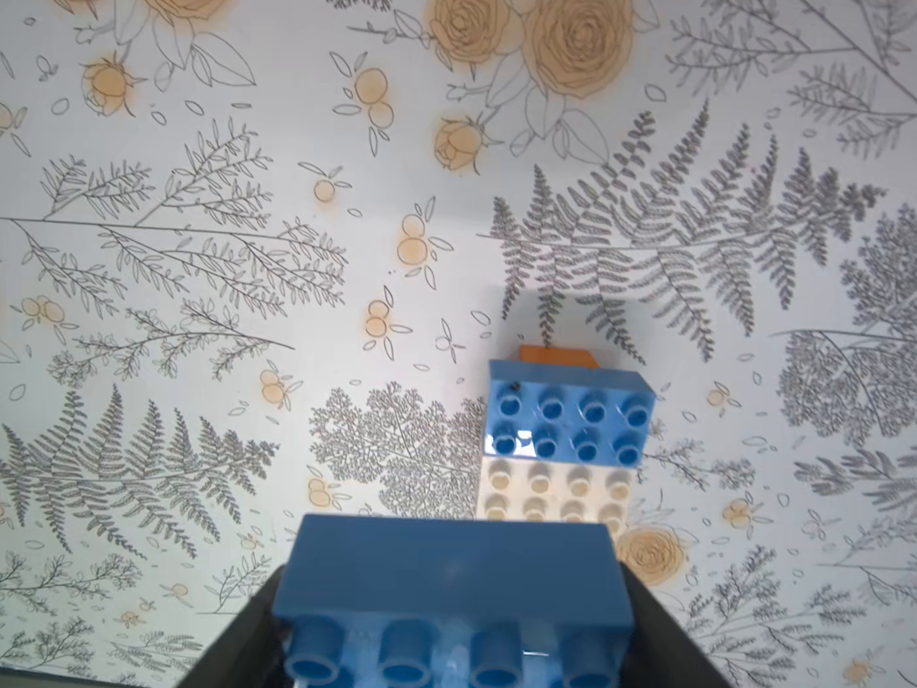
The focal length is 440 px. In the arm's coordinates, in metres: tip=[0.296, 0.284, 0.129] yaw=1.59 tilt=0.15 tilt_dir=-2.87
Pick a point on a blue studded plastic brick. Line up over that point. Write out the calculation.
Blue studded plastic brick: at (388, 621)
Where the gripper would land: (448, 587)
Error right in the picture ≈ -0.010 m
Error up in the picture ≈ 0.011 m (measured parallel to the ground, though from here the point appears below the landing spot)
Picture right, in the arm's axes = (cos(yaw), sin(yaw)) = (cos(1.59), sin(1.59)) = (-0.019, 1.000)
Picture up, in the arm's axes = (-sin(yaw), cos(yaw)) = (-1.000, -0.019)
Move = error right * picture right + error up * picture up = -0.010 * (-0.019, 1.000) + 0.011 * (-1.000, -0.019) = (-0.011, -0.010) m
Target = tip + move = (0.296, 0.284) + (-0.011, -0.010) = (0.285, 0.274) m
Length of the move = sqrt((-0.011)^2 + (-0.010)^2) = 0.015 m
Lined up already (within 0.02 m)? 0.015 < 0.02, so yes
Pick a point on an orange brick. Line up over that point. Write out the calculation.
Orange brick: at (541, 354)
Where the gripper would land: (448, 587)
Error right in the picture ≈ 0.038 m
Error up in the picture ≈ 0.008 m
Picture right, in the arm's axes = (cos(yaw), sin(yaw)) = (cos(1.59), sin(1.59)) = (-0.019, 1.000)
Picture up, in the arm's axes = (-sin(yaw), cos(yaw)) = (-1.000, -0.019)
Move = error right * picture right + error up * picture up = 0.038 * (-0.019, 1.000) + 0.008 * (-1.000, -0.019) = (-0.009, 0.038) m
Target = tip + move = (0.296, 0.284) + (-0.009, 0.038) = (0.287, 0.322) m
Length of the move = sqrt((-0.009)^2 + 0.038^2) = 0.039 m
Lined up already (within 0.02 m)? 0.039 >= 0.02, so no
